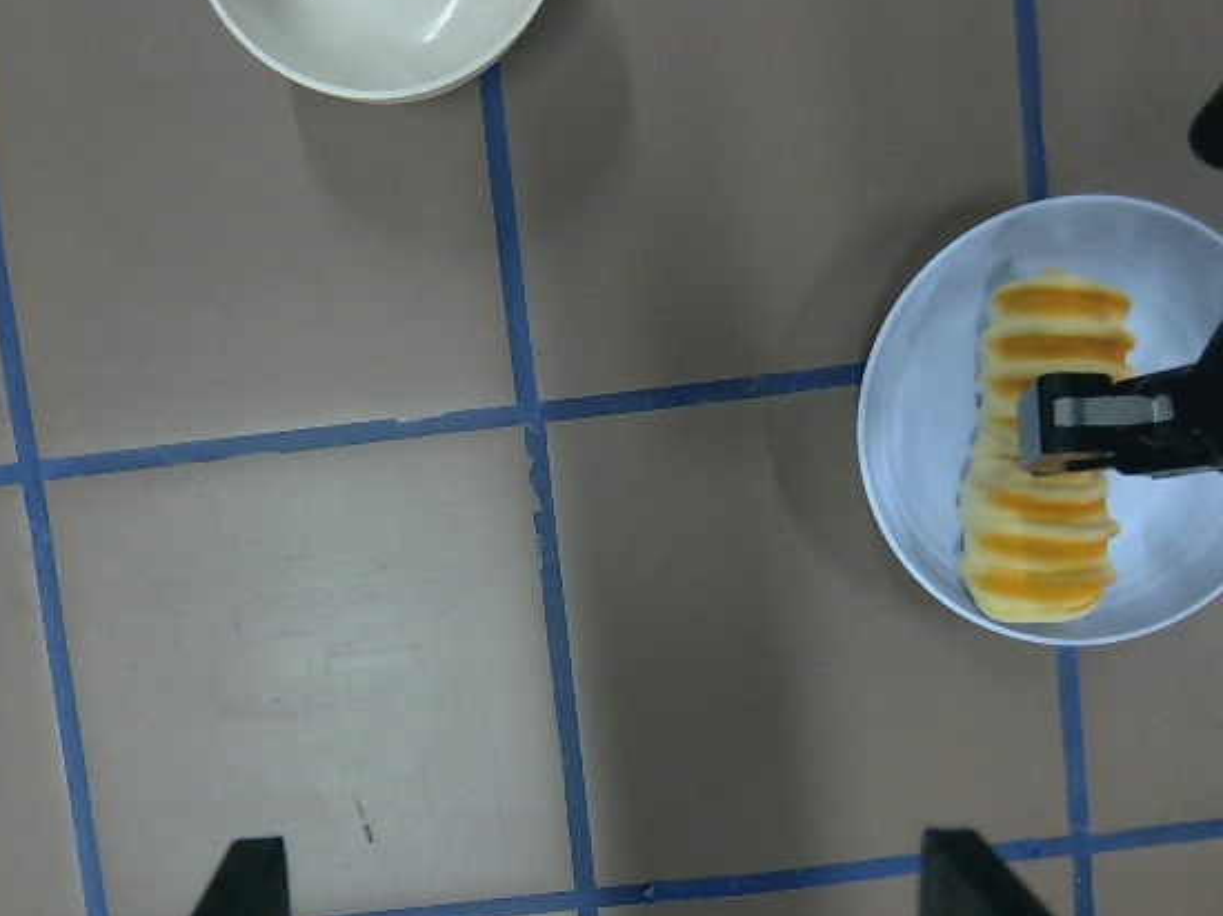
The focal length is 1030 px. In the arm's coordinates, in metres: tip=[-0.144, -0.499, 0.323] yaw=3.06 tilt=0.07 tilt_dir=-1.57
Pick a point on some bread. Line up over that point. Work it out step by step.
Bread: at (1037, 530)
Spot straight below the gripper: (554, 575)
Error right in the image: about 0.206 m
Error up in the image: about 0.021 m
Image right, in the arm's axes = (cos(yaw), sin(yaw)) = (cos(3.06), sin(3.06)) = (-0.997, 0.082)
Image up, in the arm's axes = (-sin(yaw), cos(yaw)) = (-0.082, -0.997)
Move = error right * image right + error up * image up = 0.206 * (-0.997, 0.082) + 0.021 * (-0.082, -0.997) = (-0.207, -0.004) m
Goal = tip + move = (-0.144, -0.499) + (-0.207, -0.004) = (-0.351, -0.503) m
Length of the move = sqrt((-0.207)^2 + (-0.004)^2) = 0.207 m
Lined up already (within 0.02 m)? 0.207 >= 0.02, so no
